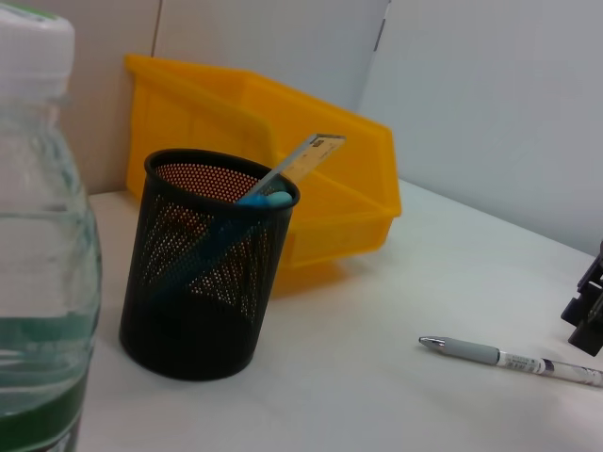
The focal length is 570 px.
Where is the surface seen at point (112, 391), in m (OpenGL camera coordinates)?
(-0.090, -0.081, -0.286)

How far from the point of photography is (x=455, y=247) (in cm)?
61.9

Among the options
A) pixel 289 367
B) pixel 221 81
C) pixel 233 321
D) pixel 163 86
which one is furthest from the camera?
pixel 221 81

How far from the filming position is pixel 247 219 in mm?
275

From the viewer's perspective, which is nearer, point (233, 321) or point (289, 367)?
point (233, 321)

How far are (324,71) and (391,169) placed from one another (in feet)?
1.009

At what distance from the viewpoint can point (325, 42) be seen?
0.709 meters

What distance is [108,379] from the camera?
0.292 m

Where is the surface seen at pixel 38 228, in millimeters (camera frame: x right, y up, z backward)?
(-63, 0, -142)

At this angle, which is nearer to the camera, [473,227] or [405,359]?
[405,359]

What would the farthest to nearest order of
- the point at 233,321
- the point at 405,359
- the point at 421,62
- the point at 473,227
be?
the point at 421,62, the point at 473,227, the point at 405,359, the point at 233,321

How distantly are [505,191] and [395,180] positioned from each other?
1.195 ft

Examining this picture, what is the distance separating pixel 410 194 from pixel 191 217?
1.783 feet

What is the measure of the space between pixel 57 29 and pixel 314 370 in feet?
0.844

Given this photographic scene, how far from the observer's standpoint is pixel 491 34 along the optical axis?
74.2 cm

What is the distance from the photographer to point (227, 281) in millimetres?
291

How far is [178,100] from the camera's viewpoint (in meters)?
0.441

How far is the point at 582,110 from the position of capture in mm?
711

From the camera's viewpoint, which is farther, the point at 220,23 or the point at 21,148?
the point at 220,23

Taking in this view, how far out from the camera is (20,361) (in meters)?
0.146

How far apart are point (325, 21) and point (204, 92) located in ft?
1.076

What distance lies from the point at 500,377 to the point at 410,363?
66 millimetres

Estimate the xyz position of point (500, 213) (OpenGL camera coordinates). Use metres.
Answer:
(0.280, 0.020, -0.785)
